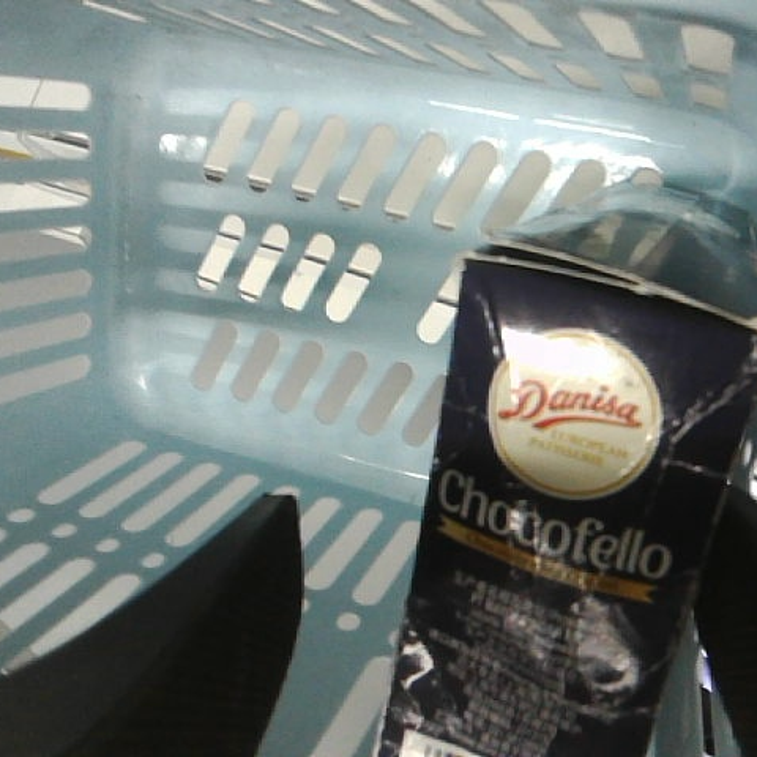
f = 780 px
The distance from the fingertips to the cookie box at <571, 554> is 2.3 centimetres.
